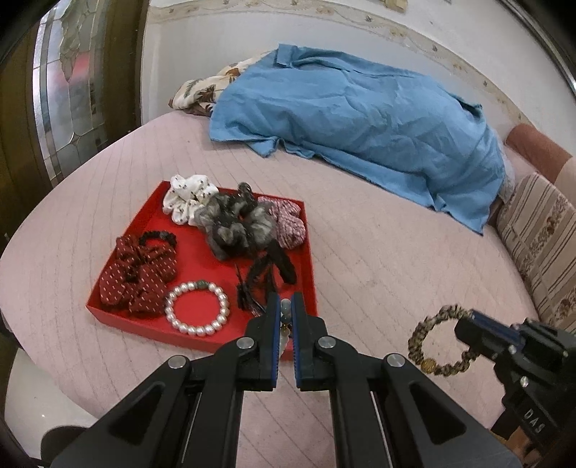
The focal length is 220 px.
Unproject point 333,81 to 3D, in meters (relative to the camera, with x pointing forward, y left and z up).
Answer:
(0.557, -0.148, 0.507)

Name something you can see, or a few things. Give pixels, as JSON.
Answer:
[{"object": "beaded bracelet", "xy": [285, 309]}]

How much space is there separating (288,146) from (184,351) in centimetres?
54.9

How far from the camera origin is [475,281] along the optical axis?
36.1cm

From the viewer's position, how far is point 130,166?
38.9cm

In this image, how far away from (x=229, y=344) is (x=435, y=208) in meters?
0.667

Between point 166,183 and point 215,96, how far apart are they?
42.6cm

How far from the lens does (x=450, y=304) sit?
305mm

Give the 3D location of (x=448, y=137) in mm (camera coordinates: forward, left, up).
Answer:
(469, -477, 307)

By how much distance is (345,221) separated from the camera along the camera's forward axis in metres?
0.398

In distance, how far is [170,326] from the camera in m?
0.192

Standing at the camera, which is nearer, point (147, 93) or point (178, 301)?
point (178, 301)

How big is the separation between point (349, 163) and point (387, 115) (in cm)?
18.2

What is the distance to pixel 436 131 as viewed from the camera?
18.58 inches

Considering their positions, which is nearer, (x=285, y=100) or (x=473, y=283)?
(x=473, y=283)

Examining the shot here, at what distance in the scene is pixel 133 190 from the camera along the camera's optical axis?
333 mm

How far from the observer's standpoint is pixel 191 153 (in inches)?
18.16

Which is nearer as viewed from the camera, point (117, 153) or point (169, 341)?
point (169, 341)
